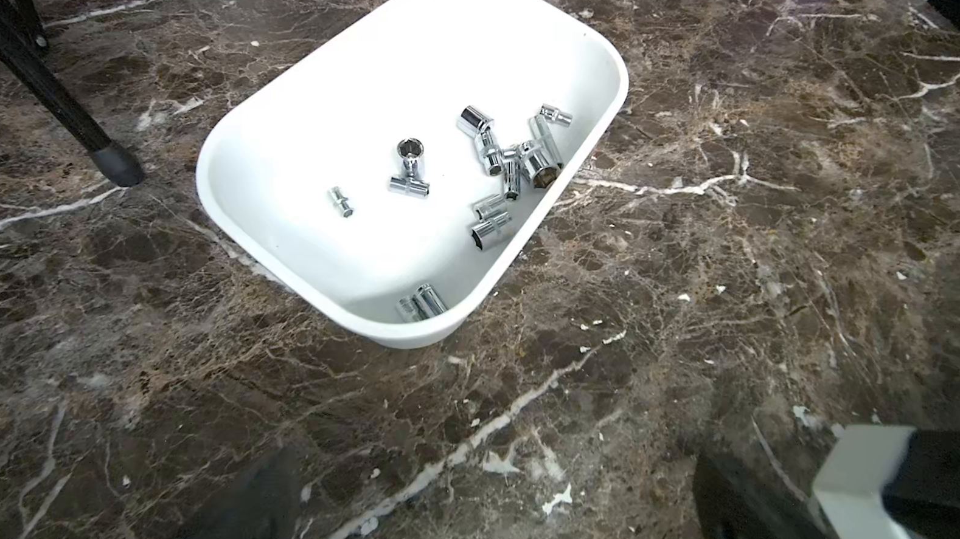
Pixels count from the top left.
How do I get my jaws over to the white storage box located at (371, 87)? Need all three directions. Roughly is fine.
Left: 0.09 m / up: 0.05 m / forward: 0.24 m.

